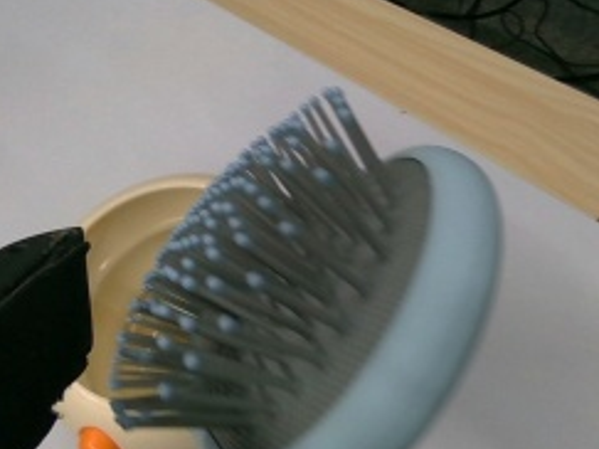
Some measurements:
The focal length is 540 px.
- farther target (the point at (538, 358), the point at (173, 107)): the point at (173, 107)
